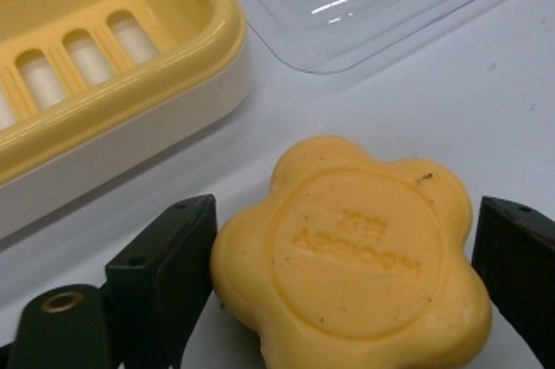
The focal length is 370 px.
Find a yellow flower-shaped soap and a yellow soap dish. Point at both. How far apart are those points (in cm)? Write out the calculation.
Yellow flower-shaped soap: at (344, 278), depth ≈ 6.9 cm
Yellow soap dish: at (72, 62), depth ≈ 13.4 cm
Offset across the image ≈ 11.4 cm
Depth offset = 13.4 − 6.9 = 6.5 cm
Straight-line distance = √(offset across the image² + depth offset²) = √(11.4² + 6.5²) = 13.1 cm
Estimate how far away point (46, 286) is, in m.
0.109
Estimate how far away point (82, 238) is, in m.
0.115
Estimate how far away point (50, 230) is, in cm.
11.6
